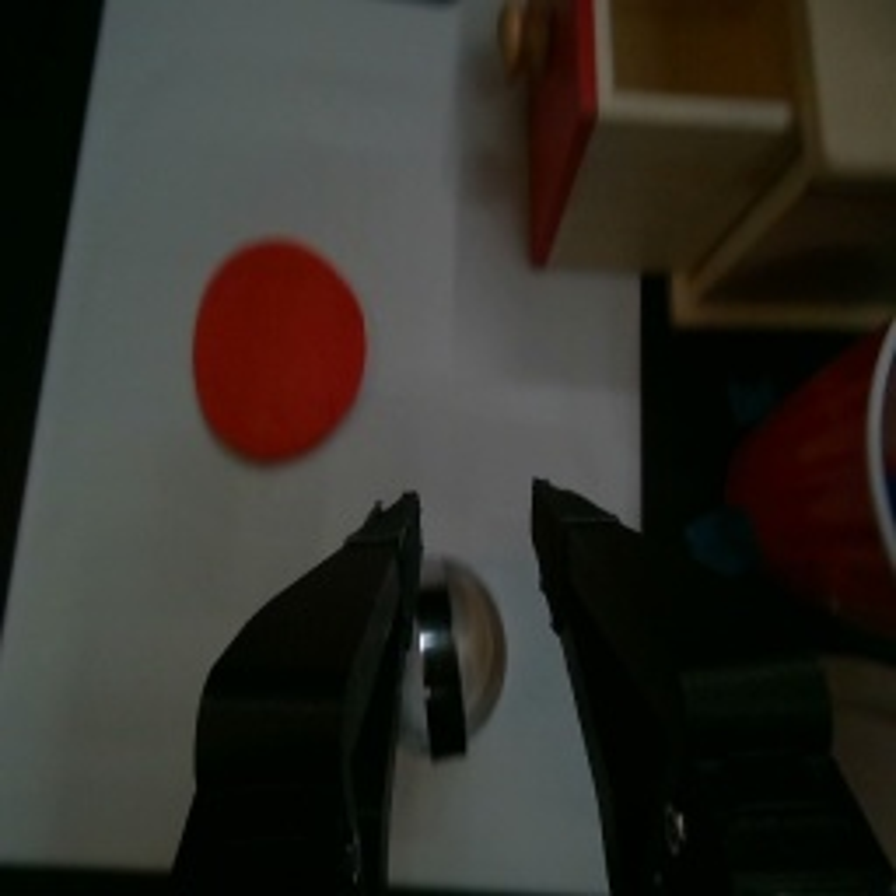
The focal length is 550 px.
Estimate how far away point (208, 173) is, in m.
0.273
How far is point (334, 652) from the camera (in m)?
0.079
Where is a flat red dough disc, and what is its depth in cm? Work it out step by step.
Position in the image: (281, 344)
Edges: (194, 351), (365, 351)
Size in the image = 365 - 194 = 171 px
Actual size ≈ 8.0 cm
Depth = focal length × actual size / size in the image = 550 × 8.0 / 171 = 25.7 cm
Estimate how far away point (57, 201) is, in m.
0.270
